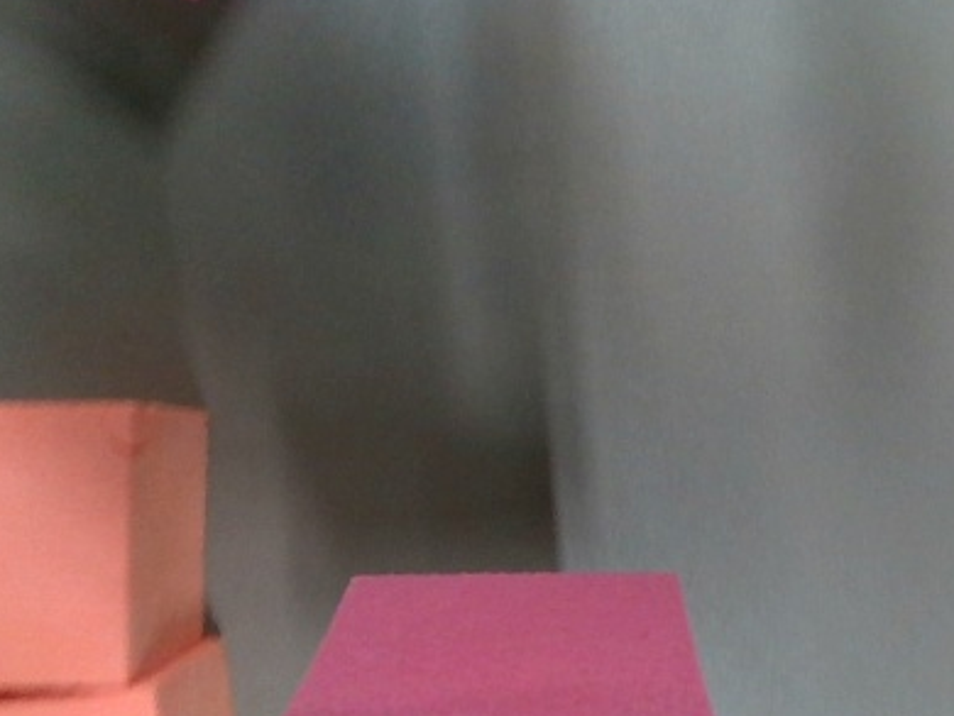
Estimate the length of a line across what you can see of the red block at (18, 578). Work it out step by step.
Real size ≈ 6.0 cm
Opposite edges: (17, 689), (20, 403)
Apparent size = √((20 − 17)² + (689 − 403)²) = 286 px
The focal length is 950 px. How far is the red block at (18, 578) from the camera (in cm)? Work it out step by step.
Depth = focal length × real size ÷ apparent size = 950 × 6.0 ÷ 286 = 19.9 cm
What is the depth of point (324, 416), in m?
0.263
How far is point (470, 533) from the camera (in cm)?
26.6
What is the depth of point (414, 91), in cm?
26.8
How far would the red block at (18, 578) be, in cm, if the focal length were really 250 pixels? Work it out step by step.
Depth = focal length × real size ÷ apparent size = 250 × 6.0 ÷ 286 = 5.2 cm
